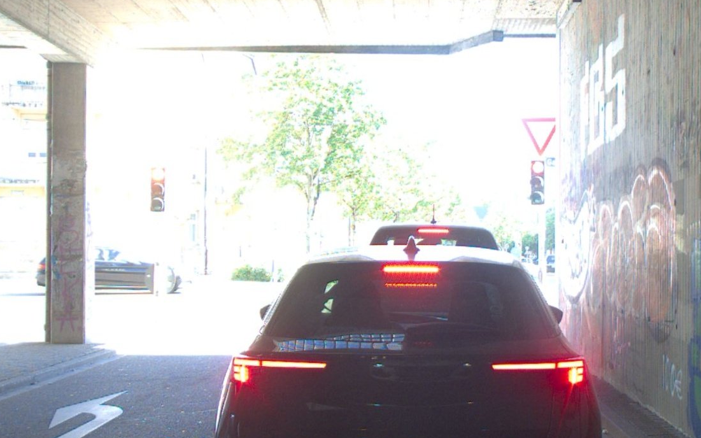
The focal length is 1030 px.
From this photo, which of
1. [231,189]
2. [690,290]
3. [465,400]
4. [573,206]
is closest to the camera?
[465,400]

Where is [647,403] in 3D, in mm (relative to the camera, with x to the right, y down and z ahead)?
(2842, 1688, 9602)

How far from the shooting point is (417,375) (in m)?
4.23

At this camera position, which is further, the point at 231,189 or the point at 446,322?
the point at 231,189

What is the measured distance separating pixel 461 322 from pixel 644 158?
607 centimetres

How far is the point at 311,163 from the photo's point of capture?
2121 inches

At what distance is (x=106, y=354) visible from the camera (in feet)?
48.0

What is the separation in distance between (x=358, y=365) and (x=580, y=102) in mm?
10005

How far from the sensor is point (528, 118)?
19.5m

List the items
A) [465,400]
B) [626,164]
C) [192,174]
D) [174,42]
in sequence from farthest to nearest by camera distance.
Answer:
[192,174], [174,42], [626,164], [465,400]

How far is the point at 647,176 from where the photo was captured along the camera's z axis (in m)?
9.68

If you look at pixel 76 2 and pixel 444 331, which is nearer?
pixel 444 331

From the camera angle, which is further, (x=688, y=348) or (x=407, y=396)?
(x=688, y=348)

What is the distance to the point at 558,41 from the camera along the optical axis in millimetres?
15767

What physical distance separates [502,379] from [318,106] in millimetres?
51882

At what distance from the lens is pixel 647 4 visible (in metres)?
9.69

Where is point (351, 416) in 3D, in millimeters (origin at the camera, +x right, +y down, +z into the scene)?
(2, 792, 4315)

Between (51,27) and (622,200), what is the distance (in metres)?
8.07

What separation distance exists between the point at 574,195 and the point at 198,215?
159 feet

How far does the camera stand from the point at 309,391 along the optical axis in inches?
172

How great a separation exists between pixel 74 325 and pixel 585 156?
7908 mm

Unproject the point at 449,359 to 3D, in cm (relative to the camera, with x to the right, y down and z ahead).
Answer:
(41, 55, 424)

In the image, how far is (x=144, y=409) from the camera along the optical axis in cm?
1008
